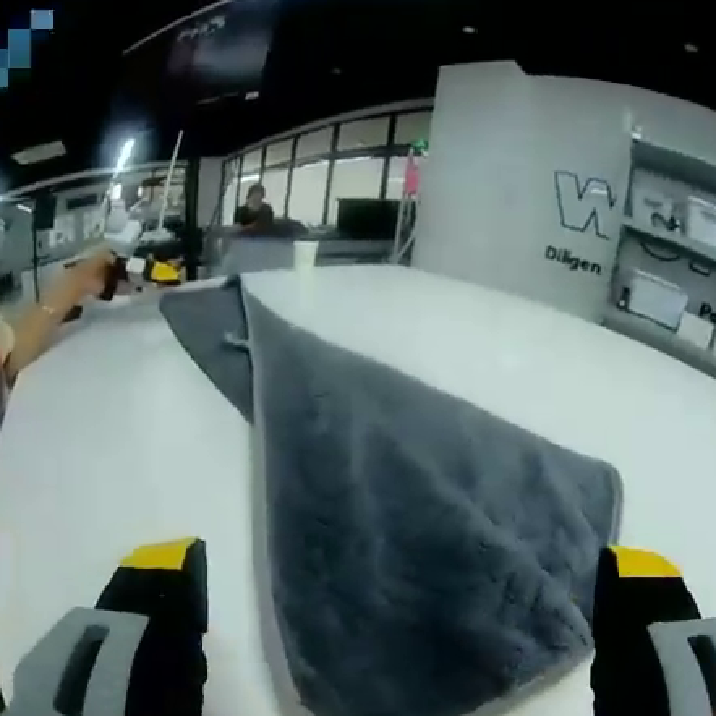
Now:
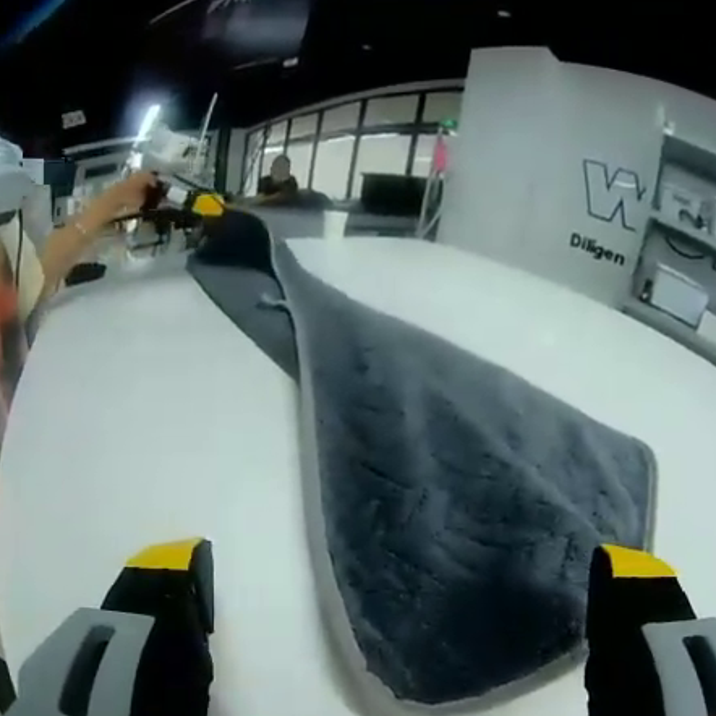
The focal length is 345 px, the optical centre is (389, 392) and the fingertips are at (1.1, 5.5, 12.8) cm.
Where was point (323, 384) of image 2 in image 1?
[274, 430]
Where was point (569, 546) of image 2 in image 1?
[508, 588]
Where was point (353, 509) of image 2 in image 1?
[297, 554]
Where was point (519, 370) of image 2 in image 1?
[479, 400]
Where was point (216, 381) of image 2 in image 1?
[178, 426]
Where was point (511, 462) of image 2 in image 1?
[453, 504]
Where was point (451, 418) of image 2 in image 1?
[395, 462]
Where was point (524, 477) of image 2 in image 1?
[466, 518]
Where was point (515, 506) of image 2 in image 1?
[455, 549]
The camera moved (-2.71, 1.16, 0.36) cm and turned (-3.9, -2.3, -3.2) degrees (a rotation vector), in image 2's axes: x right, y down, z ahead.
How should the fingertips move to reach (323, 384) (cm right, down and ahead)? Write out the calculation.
Match in image 1: (274, 430)
Lens distortion: too large to triangulate
Depth: about 24.7 cm
Right of the camera = (x - centre x) * depth / focal length = (323 - 389) * 24.7 / 345 = -4.7 cm
Down from the camera = (y - centre y) * depth / focal length = (384 - 392) * 24.7 / 345 = -0.6 cm
Offset = (right, down, depth) - fingertips = (-4.7, -0.6, 24.7) - (1.1, 5.5, 12.8) = (-5.8, -6.1, 11.9) cm
Between the fingers? no
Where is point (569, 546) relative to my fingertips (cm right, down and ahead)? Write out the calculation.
Match in image 1: (508, 588)
Lens distortion: too large to triangulate
Depth: about 14.0 cm
Right of the camera: about 8.8 cm
Down from the camera: about 7.6 cm
Offset = (right, down, depth) - fingertips = (8.8, 7.6, 14.0) - (1.1, 5.5, 12.8) = (7.7, 2.1, 1.2) cm
Between the fingers? no
